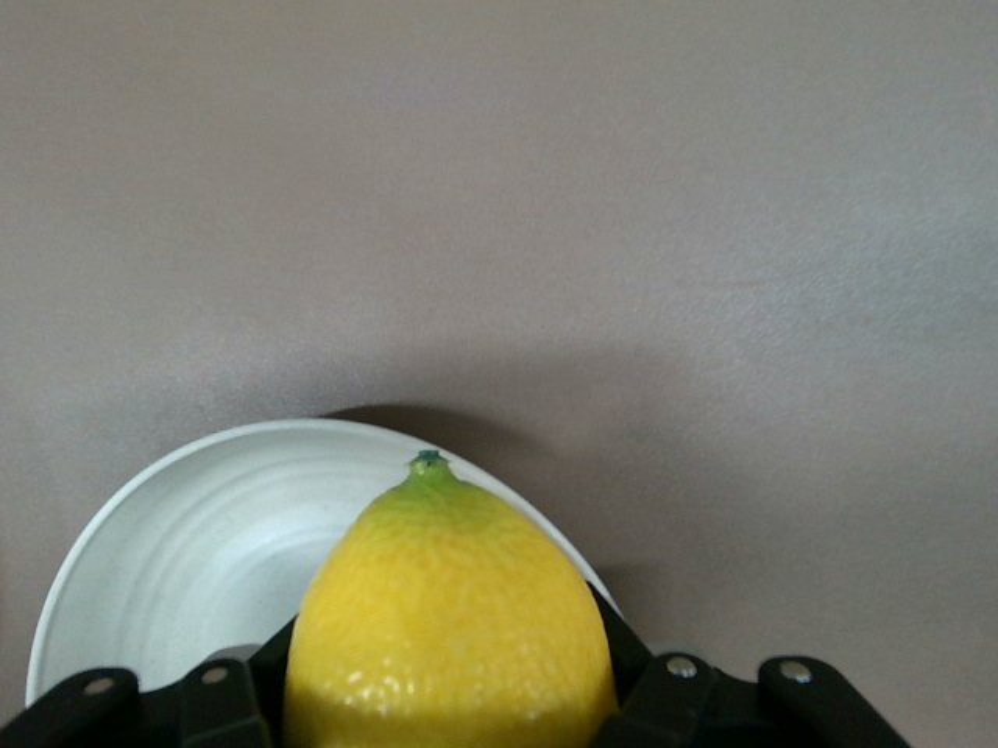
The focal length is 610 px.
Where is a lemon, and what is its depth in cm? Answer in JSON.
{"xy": [448, 614], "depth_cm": 9.9}
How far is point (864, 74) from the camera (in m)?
0.173
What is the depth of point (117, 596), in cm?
19.6
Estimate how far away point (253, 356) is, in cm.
20.9
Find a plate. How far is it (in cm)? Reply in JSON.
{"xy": [189, 546], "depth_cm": 20.0}
